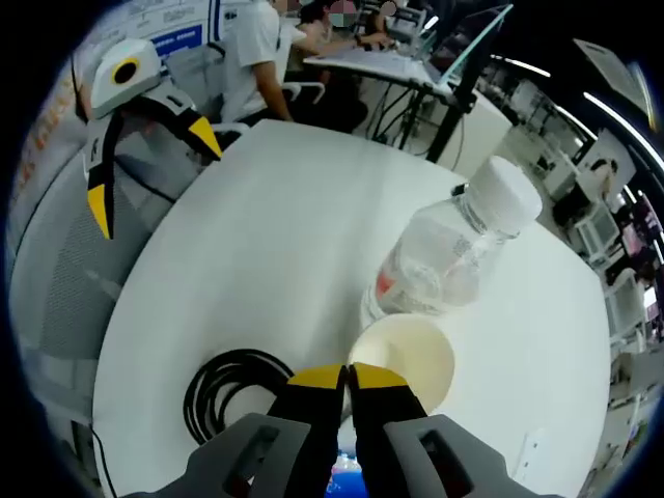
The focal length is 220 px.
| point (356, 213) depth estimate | 0.27 m |
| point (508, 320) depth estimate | 0.23 m |
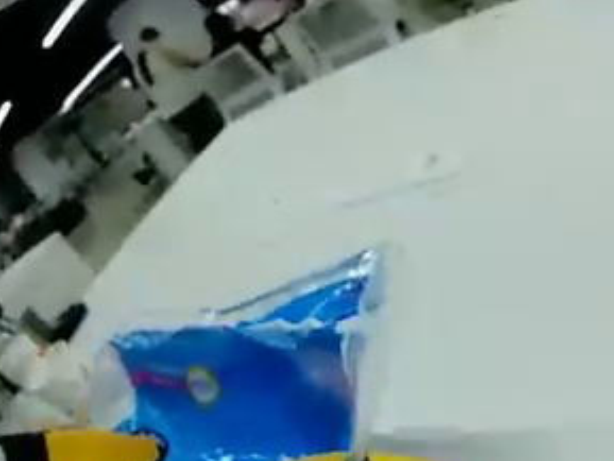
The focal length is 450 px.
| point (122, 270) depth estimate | 0.77 m |
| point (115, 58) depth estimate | 4.76 m |
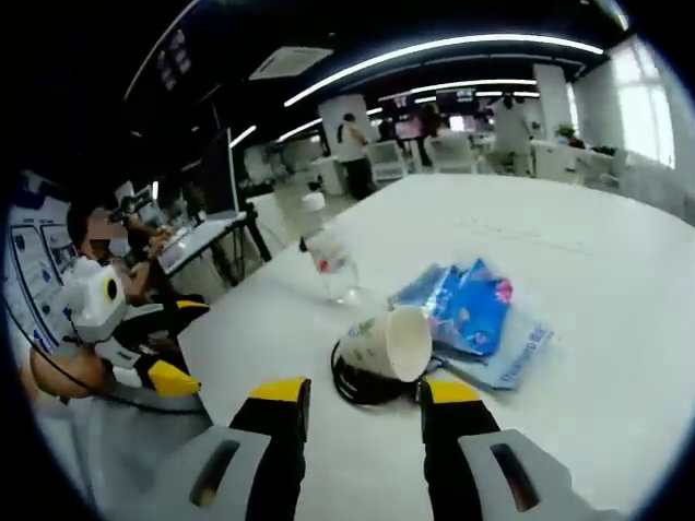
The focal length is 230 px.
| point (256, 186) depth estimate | 4.93 m |
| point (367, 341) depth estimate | 0.20 m |
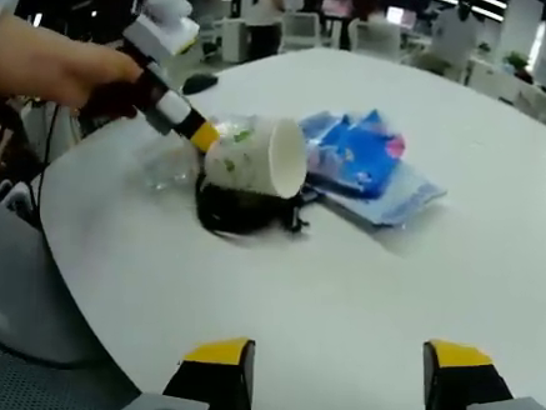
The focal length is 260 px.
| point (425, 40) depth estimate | 2.41 m |
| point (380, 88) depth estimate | 0.58 m |
